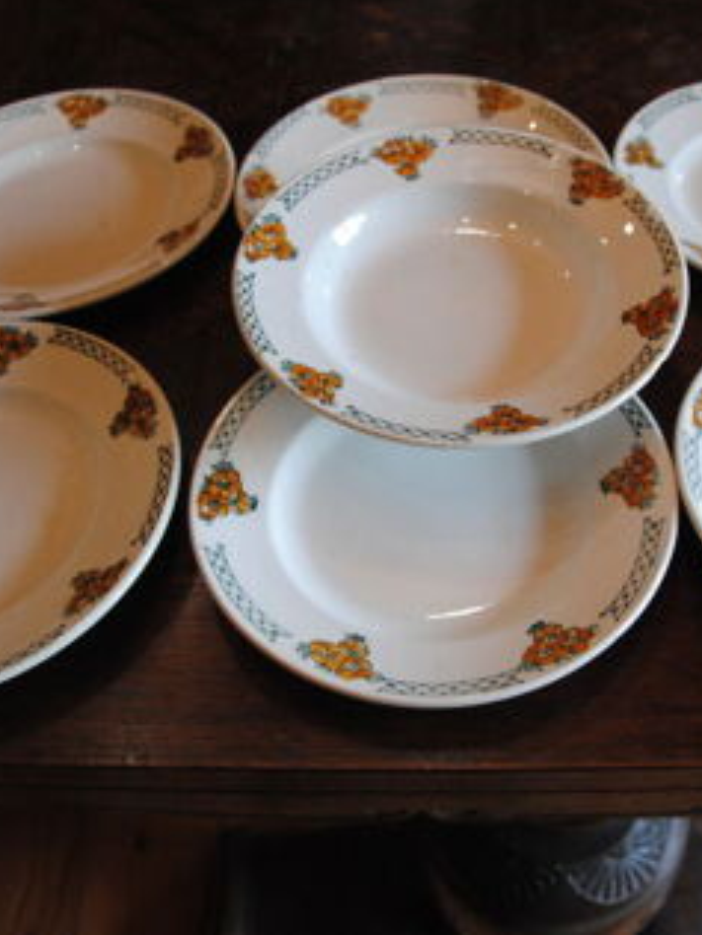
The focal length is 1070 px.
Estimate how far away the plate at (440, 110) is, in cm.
68.0
